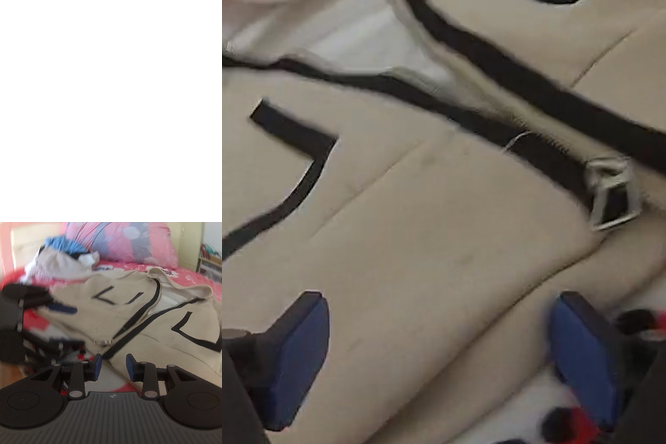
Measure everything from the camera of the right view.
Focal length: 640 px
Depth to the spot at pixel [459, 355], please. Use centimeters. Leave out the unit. 17.0
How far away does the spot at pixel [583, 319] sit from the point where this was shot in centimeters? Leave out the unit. 12.5
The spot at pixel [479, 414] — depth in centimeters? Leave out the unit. 16.0
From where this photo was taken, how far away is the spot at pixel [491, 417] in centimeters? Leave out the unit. 16.0
